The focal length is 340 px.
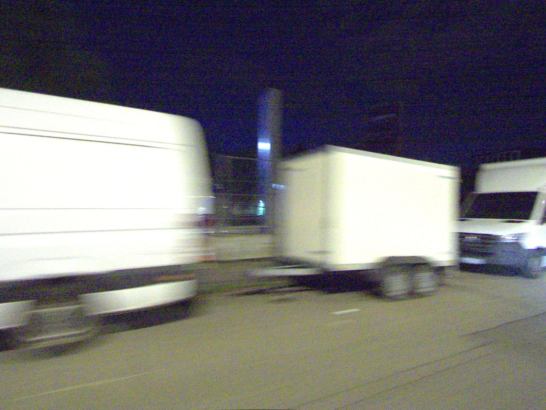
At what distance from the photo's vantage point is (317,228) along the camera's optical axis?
5.62m

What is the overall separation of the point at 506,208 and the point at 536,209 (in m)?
1.56

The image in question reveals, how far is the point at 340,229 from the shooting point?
18.0 ft

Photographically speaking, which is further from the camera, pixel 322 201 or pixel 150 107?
pixel 322 201

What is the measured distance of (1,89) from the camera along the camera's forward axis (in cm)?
325

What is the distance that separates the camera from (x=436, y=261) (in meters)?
6.64

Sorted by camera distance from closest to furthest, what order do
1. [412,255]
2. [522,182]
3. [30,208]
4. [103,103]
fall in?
[30,208] → [103,103] → [412,255] → [522,182]

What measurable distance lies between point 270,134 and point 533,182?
7.52 meters

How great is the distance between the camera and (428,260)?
611 centimetres

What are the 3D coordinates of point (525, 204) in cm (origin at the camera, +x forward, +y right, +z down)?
(835, 611, -2)

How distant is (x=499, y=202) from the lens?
10115mm

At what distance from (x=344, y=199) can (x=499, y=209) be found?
7.17m

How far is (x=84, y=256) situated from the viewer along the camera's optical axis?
133 inches

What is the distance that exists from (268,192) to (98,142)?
26.9 feet

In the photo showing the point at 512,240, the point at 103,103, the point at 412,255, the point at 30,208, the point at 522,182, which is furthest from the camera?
the point at 522,182

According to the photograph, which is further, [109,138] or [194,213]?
[194,213]

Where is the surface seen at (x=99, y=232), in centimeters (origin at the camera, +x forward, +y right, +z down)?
(346, -182, 28)

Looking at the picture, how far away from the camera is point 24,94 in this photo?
10.9 feet

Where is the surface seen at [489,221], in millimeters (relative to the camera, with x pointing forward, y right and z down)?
(8632, 5440, 395)

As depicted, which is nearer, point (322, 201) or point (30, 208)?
point (30, 208)

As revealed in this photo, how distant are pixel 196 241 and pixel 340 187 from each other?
2.54 metres

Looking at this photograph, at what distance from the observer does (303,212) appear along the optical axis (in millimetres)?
6000

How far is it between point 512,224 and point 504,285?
1780mm
